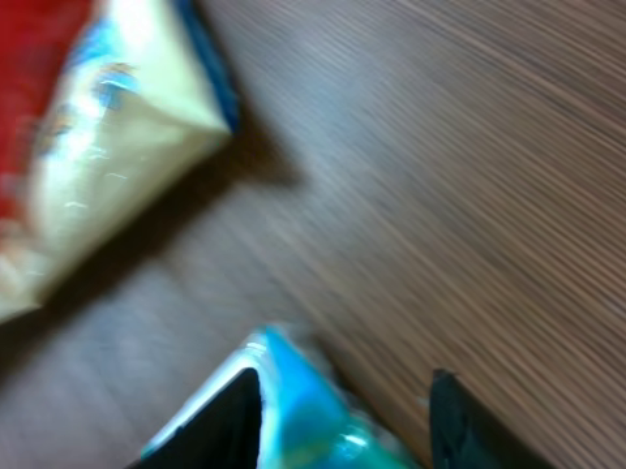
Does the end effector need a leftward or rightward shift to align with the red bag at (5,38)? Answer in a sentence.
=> With the gripper as reference, the red bag at (5,38) sits to the left.
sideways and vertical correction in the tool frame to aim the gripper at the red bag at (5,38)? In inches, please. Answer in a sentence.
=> In the gripper frame, pointing the fingers straight at the red bag at (5,38) calls for a shift of 4.4 in left and 2.8 in up.
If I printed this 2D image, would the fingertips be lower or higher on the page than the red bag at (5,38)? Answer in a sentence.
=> In the 2D image, the fingertips appear lower than the red bag at (5,38).
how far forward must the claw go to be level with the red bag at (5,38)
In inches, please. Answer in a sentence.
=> In the pointing direction, the distance still to close between the jaws and the red bag at (5,38) is 3.2 in.
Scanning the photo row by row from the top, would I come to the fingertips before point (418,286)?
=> No.
